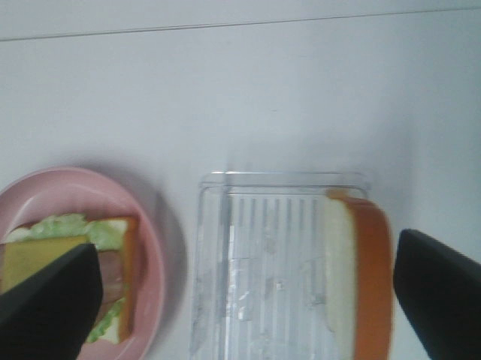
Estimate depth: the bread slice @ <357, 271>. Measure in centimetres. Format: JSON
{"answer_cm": 20.0}
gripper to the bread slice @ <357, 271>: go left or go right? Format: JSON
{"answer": "right"}
